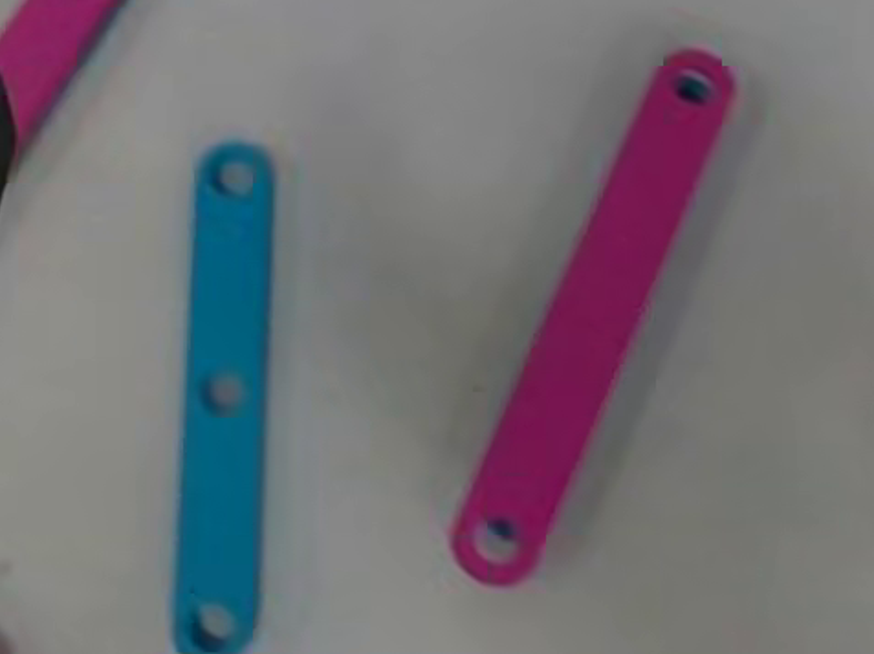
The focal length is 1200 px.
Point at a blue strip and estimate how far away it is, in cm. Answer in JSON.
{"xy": [218, 512], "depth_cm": 26.4}
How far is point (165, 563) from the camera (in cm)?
26.9
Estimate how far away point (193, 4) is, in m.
0.31
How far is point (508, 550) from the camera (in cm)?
26.6
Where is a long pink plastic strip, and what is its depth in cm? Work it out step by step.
Pixel: (585, 334)
Edges: (551, 299), (634, 334)
Span in pixels = sqrt((634 - 551)**2 + (334 - 299)**2) = 90 px
Actual span ~ 2.0 cm
Depth = focal length * actual span / span in pixels = 1200 * 2.0 / 90 = 26.7 cm
